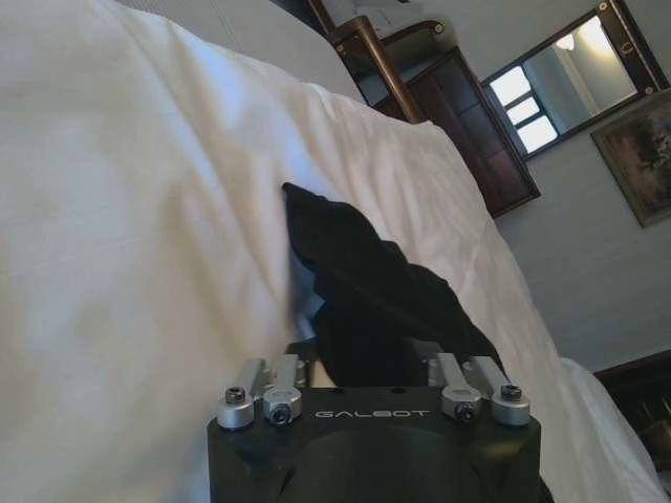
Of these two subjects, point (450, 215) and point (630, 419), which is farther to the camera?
point (630, 419)

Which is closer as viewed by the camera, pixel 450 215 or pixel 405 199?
pixel 405 199

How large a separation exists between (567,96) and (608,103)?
0.872ft

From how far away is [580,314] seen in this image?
3.27 meters

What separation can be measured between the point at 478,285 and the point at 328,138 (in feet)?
1.15

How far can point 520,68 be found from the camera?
9.825 feet

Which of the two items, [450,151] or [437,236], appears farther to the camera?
[450,151]

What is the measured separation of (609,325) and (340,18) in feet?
9.91

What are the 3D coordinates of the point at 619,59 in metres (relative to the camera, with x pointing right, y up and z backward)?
(1.905, 1.338, -2.783)

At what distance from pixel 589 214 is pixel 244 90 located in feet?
11.29

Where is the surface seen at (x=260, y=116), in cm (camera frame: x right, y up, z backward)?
(-4.8, 8.8, -25.9)

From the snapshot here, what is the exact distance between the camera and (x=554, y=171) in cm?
310.1

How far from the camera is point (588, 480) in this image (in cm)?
66.5

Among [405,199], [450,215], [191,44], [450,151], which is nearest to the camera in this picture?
[191,44]

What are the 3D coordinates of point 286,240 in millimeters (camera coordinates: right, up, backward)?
(-28, 9, -226)

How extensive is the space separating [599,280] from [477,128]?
1544 mm

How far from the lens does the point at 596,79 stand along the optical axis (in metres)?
2.86

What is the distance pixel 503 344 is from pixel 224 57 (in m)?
0.51

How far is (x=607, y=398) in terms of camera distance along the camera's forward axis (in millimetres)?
1415

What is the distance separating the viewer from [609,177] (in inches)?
117.60

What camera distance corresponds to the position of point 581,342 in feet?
10.85

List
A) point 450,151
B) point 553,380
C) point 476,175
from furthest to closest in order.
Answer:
point 476,175 → point 450,151 → point 553,380

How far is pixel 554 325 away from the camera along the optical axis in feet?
11.01
